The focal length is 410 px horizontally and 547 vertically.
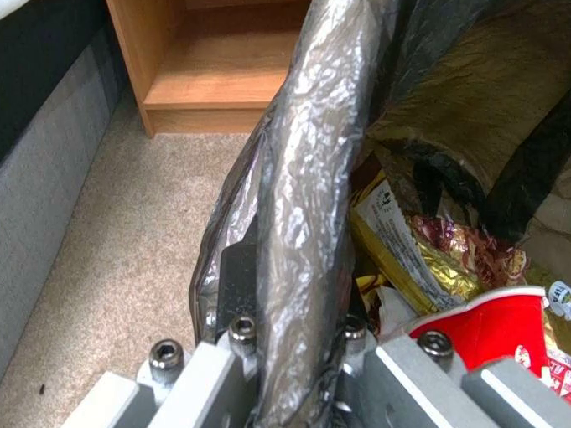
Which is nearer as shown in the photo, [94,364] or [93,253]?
[94,364]

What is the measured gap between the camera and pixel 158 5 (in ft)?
2.99

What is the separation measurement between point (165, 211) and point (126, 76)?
15.01 inches

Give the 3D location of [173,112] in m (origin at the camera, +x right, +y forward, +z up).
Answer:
(-0.259, 0.901, 0.173)

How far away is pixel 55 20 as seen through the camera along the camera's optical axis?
690 millimetres

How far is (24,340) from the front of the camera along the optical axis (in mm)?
676

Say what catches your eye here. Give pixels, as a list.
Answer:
- snack wrappers (422, 247)
- trash bin (312, 146)

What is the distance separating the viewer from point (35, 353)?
2.173ft

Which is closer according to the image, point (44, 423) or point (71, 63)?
point (44, 423)

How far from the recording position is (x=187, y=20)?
1.03 meters

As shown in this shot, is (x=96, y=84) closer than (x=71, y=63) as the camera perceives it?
No

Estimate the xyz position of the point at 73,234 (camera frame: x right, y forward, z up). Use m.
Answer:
(-0.437, 0.793, -0.033)

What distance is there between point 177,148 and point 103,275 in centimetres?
27.7

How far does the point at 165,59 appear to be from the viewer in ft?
3.14

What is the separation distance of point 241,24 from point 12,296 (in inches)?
26.89

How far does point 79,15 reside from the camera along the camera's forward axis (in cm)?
76.1

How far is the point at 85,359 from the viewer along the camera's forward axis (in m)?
0.65

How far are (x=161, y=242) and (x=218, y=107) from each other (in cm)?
25.7
